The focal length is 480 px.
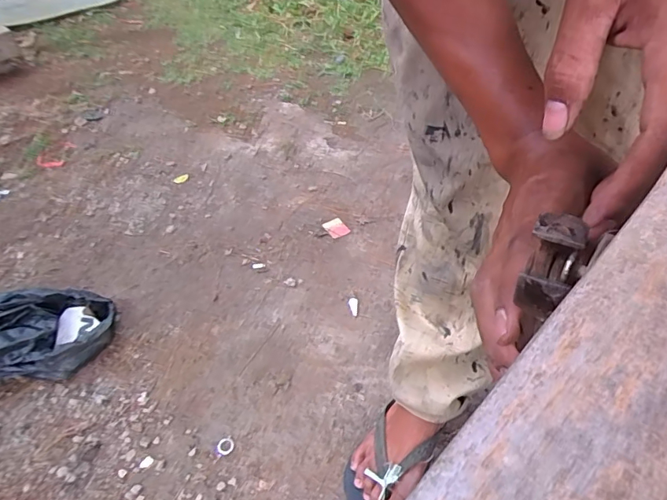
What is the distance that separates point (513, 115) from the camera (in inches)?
12.46

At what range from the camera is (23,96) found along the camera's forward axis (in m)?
1.892

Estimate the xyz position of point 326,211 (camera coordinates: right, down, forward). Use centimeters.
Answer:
(-1.3, -9.2, 115.5)

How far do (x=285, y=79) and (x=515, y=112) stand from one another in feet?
5.091

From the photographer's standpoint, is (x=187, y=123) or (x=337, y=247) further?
(x=187, y=123)

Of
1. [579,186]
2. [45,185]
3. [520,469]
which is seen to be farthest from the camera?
[45,185]

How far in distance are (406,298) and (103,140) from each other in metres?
1.213

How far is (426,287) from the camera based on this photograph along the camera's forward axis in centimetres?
62.5

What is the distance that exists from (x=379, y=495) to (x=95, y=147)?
1.273 metres

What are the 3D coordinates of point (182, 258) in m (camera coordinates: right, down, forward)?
(-0.318, 0.016, 1.076)

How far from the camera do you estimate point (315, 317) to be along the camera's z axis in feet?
3.019

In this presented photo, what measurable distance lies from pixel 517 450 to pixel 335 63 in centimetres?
187.9

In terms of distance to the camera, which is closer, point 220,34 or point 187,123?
point 187,123

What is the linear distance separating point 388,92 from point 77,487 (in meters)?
1.359

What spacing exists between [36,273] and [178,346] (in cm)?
40.9

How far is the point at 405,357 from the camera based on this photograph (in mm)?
631

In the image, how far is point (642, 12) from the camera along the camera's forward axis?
18.9cm

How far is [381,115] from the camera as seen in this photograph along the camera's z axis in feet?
4.930

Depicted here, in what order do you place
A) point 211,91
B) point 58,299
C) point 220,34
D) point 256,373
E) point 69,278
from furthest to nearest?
1. point 220,34
2. point 211,91
3. point 69,278
4. point 58,299
5. point 256,373

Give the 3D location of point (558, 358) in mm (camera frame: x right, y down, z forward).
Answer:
(53, 26, 110)

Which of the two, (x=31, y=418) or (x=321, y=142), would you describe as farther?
(x=321, y=142)

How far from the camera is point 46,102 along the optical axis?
180.7 centimetres

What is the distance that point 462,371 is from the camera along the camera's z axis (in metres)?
0.664
